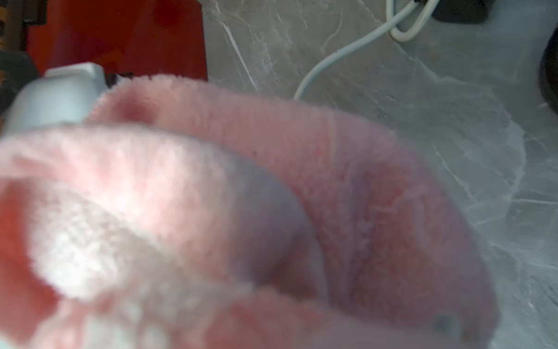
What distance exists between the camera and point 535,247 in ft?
0.733

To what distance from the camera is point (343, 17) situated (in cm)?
32.1

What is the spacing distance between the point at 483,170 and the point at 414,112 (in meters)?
0.067

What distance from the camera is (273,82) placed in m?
0.359

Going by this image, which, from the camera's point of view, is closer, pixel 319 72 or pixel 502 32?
pixel 502 32

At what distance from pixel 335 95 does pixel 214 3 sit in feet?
0.787

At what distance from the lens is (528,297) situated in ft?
0.730

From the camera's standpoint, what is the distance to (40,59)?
26.3 centimetres

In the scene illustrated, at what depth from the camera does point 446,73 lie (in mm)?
266

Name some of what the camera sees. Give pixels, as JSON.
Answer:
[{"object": "fluffy pink cloth", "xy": [207, 210]}]

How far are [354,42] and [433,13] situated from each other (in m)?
0.074

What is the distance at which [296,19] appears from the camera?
0.353 metres

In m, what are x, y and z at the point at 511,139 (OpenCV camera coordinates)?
(0.166, -0.024, 0.238)

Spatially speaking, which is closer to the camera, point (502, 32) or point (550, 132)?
point (550, 132)

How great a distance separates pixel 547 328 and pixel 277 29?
0.341m

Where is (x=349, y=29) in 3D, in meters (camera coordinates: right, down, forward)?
(0.069, -0.136, 0.317)

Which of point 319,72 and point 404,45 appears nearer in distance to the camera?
point 404,45

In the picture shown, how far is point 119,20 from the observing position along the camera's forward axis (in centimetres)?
32.8
